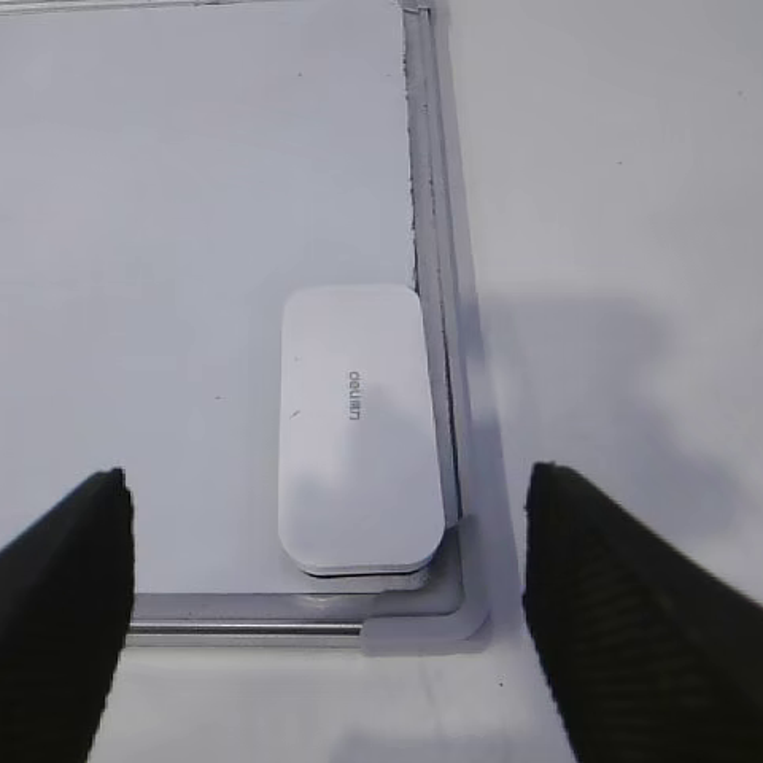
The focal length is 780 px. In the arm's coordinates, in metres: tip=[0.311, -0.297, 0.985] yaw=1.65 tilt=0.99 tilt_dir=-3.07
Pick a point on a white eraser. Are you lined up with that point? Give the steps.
White eraser: pixel (360, 426)
Where the gripper would land if lowered straight down: (311, 708)
Gap right in the image ≈ 0.020 m
Gap up in the image ≈ 0.099 m
Image right, in the arm's axes = (cos(yaw), sin(yaw)) = (cos(1.65), sin(1.65)) = (-0.079, 0.997)
Image up, in the arm's axes = (-sin(yaw), cos(yaw)) = (-0.997, -0.079)
Move = gap right × image right + gap up × image up = 0.020 × (-0.079, 0.997) + 0.099 × (-0.997, -0.079) = (-0.100, 0.012) m
Target = tip + move = (0.311, -0.297) + (-0.100, 0.012) = (0.211, -0.285) m
Distance to move = √((-0.100)² + 0.012²) = 0.101 m
Lined up (within 0.02 m)? 0.101 ≥ 0.02, so no
